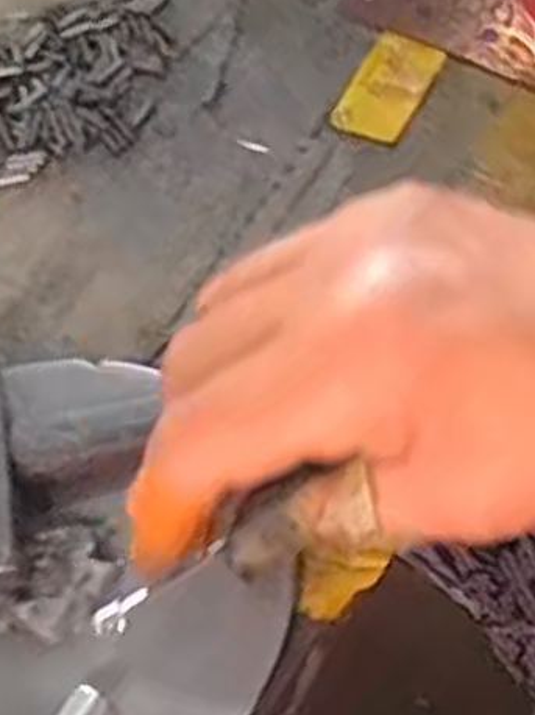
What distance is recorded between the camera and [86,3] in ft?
1.320

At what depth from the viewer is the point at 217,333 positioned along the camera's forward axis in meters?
0.243

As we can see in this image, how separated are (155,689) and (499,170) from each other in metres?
0.195

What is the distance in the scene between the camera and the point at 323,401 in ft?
0.723

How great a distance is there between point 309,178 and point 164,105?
0.196 ft

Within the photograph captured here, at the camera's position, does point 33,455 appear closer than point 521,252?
No

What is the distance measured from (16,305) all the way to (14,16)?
0.122 metres

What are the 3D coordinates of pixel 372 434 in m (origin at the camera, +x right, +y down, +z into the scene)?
(0.022, 0.016, 0.221)

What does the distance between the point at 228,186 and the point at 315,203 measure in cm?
3.0

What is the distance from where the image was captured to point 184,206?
1.174 ft

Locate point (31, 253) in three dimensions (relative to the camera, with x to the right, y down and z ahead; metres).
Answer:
(-0.074, -0.033, 0.354)

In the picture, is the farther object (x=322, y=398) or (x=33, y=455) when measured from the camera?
(x=33, y=455)

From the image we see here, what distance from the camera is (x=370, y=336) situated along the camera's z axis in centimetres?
21.9

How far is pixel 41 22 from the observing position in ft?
1.301

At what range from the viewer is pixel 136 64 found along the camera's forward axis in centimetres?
38.8

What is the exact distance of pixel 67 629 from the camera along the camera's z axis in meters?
0.288

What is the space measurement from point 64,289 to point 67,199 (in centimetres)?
3.5

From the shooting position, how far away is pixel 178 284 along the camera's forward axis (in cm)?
34.5

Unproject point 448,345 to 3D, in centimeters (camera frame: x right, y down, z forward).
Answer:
(3.7, -0.2, 21.8)

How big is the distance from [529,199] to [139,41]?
0.150 m
